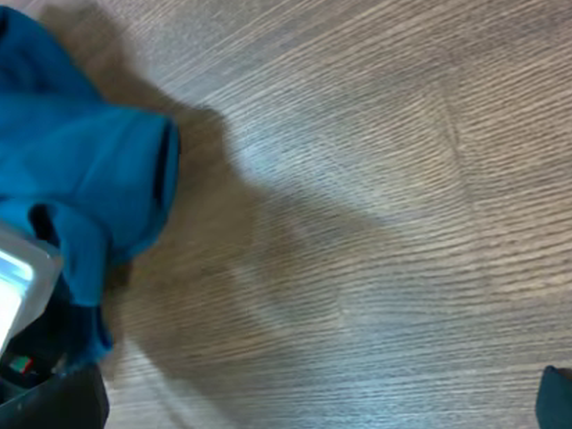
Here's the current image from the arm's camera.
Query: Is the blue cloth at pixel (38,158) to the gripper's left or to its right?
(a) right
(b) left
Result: (b)
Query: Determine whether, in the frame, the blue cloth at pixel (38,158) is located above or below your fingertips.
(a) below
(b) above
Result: (b)
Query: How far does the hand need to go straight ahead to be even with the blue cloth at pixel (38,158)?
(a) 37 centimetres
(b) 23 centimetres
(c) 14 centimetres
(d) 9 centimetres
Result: (c)
